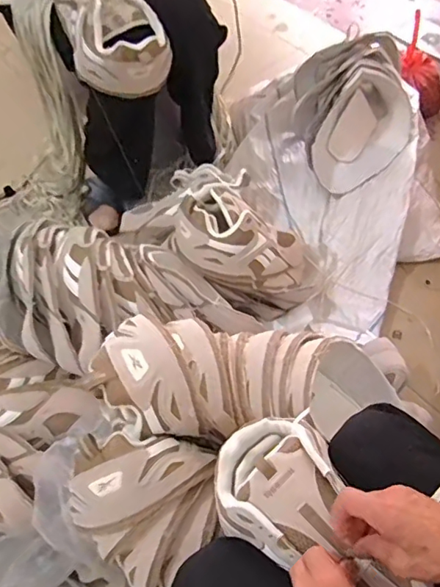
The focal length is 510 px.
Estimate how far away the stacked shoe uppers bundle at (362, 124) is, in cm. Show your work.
Opposite edges: (328, 47), (379, 173)
Physical size ≈ 28.2 cm
Apparent size = √((379 - 328)² + (173 - 47)²) = 136 px
Depth = focal length · physical size / apparent size = 510 · 28.2 / 136 = 105.8 cm
